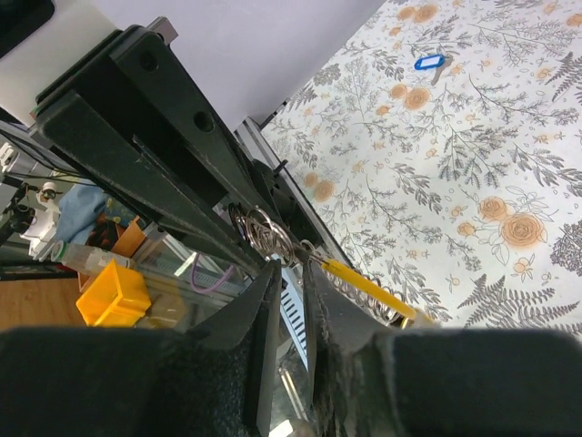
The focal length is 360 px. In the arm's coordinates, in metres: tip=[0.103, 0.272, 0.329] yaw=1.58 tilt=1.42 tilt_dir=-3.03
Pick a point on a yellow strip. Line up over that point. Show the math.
Yellow strip: pixel (340, 270)
Spot straight below the gripper: (475, 359)
Gap right in the picture ≈ 0.007 m (as if seen from straight overhead; perspective puts the point's pixel left of the landing spot)
Gap up in the picture ≈ 0.005 m
Picture right, in the arm's axes = (cos(yaw), sin(yaw)) = (cos(1.58), sin(1.58)) = (-0.009, 1.000)
Picture up, in the arm's axes = (-sin(yaw), cos(yaw)) = (-1.000, -0.009)
Move = gap right × picture right + gap up × picture up = 0.007 × (-0.009, 1.000) + 0.005 × (-1.000, -0.009) = (-0.005, 0.007) m
Goal = tip + move = (0.103, 0.272) + (-0.005, 0.007) = (0.098, 0.279) m
Length of the move = √((-0.005)² + 0.007²) = 0.009 m
Lined up before moving (within 0.02 m)? 0.009 < 0.02, so yes
